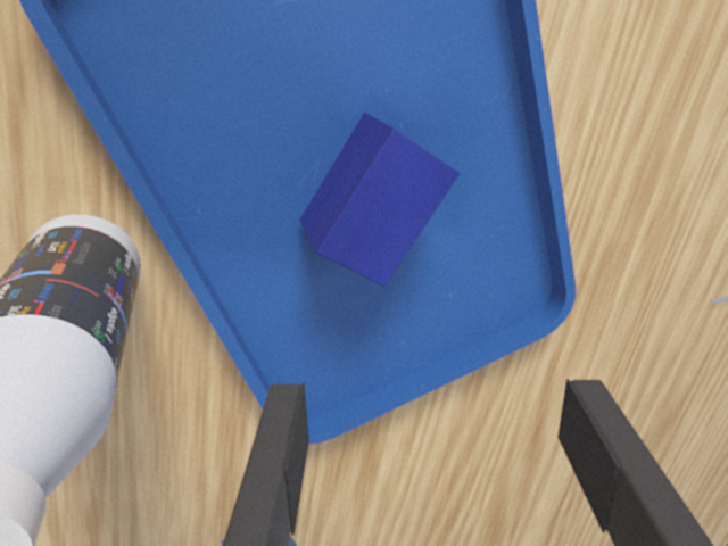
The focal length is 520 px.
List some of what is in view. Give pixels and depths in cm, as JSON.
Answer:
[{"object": "tray", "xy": [269, 137], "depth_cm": 24.9}, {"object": "block", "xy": [375, 200], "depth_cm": 22.9}, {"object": "bottle", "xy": [58, 358], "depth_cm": 15.2}]

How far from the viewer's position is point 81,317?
0.173m

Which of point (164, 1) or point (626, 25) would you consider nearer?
point (164, 1)

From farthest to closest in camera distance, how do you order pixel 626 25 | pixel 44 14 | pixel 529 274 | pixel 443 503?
pixel 443 503 > pixel 529 274 > pixel 626 25 > pixel 44 14

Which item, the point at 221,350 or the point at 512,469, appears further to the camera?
the point at 512,469

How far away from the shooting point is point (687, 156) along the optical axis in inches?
12.95

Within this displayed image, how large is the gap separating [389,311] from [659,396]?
26.3 cm

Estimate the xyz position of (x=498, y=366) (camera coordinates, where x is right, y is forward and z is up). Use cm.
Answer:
(9.3, 36.1, -6.5)

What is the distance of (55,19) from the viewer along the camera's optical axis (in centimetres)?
20.0

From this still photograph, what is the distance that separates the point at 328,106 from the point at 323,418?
188mm

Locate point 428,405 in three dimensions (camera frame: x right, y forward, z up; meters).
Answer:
(0.044, 0.357, -0.090)

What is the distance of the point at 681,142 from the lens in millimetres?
323

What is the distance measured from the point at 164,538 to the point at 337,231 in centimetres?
25.1

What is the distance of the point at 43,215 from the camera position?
0.239 meters

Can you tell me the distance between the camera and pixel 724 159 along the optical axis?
0.338 m

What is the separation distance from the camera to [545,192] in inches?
11.67

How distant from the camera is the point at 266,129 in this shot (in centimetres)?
24.8

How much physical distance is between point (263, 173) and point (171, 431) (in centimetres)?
16.4
